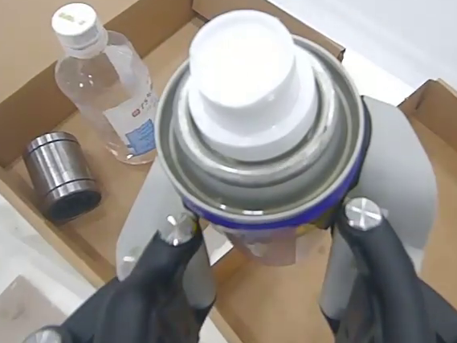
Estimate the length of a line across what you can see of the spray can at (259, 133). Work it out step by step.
Real size ≈ 4.5 cm
Edge pixels: (204, 218), (317, 45)
Size in the image = √((317 - 204)² + (218 - 45)²) = 207 px
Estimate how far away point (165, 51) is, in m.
0.471
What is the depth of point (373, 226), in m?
0.084
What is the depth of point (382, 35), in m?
1.581
